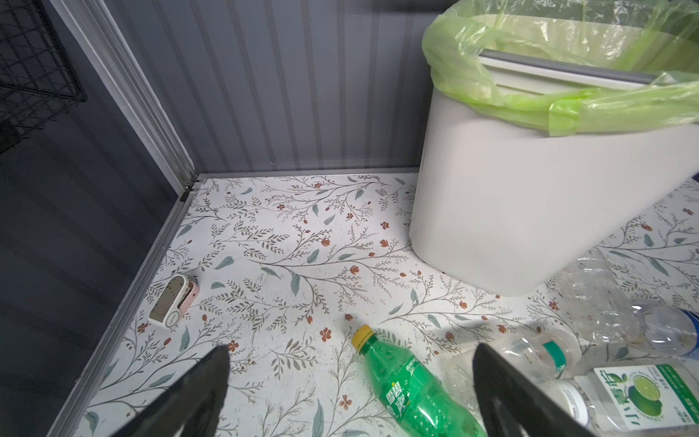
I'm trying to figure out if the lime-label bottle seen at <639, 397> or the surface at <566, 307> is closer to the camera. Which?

the lime-label bottle seen at <639, 397>

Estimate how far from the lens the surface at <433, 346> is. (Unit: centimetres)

33.7 cm

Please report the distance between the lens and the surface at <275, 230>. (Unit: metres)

0.463 m

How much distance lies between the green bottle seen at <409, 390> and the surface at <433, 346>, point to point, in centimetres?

9.8 cm

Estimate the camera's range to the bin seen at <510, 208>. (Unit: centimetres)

25.5 cm

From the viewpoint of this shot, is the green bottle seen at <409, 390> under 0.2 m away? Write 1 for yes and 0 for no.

0

